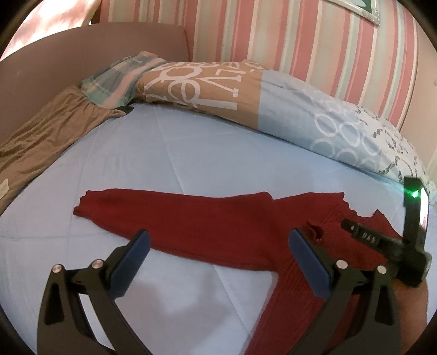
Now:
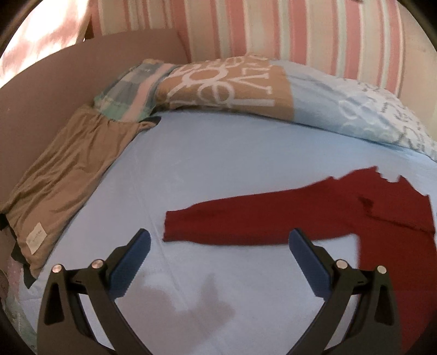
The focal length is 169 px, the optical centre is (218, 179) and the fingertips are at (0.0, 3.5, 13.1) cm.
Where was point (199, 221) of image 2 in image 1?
[104, 206]
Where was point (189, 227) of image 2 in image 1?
[94, 209]
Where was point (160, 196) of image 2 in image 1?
[95, 177]
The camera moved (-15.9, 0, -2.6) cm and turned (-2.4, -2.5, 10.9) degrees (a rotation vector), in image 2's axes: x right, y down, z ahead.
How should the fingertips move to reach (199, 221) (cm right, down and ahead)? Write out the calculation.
In image 1: (104, 206)
Lens distortion: too large to triangulate
Estimated depth ≈ 30.3 cm
Right of the camera ≈ -3.5 cm
Down from the camera ≈ 7.8 cm
From the fingertips = (right, down, depth) − fingertips = (-3.5, 7.8, 30.3) − (0.0, 3.5, 13.1) = (-3.5, 4.3, 17.2) cm
Between the fingers? no
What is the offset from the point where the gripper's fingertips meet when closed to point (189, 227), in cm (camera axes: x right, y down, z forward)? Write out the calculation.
In image 1: (94, 209)
Lens distortion: too large to triangulate
Estimated depth ≈ 29.4 cm
Right of the camera ≈ -5.3 cm
Down from the camera ≈ 8.8 cm
From the fingertips = (right, down, depth) − fingertips = (-5.3, 8.8, 29.4) − (0.0, 3.5, 13.1) = (-5.3, 5.3, 16.3) cm
Between the fingers? no
